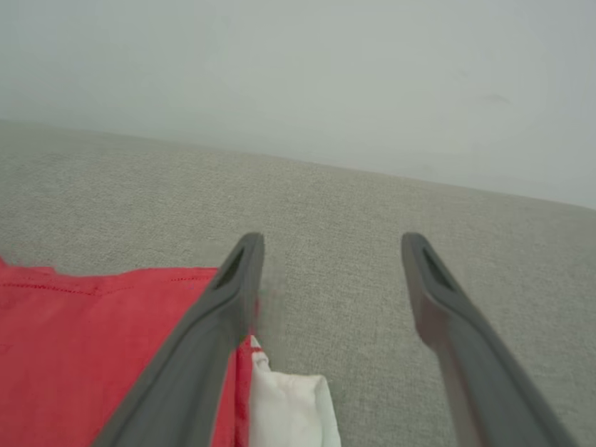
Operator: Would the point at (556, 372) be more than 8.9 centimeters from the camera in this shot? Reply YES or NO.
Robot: YES
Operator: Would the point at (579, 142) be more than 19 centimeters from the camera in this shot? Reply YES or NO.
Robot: YES
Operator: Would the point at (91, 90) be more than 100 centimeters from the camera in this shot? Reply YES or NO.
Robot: NO
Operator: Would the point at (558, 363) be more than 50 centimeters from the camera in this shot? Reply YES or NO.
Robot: NO
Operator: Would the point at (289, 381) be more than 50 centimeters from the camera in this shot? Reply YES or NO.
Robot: NO
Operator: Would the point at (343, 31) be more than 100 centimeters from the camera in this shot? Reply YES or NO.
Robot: NO
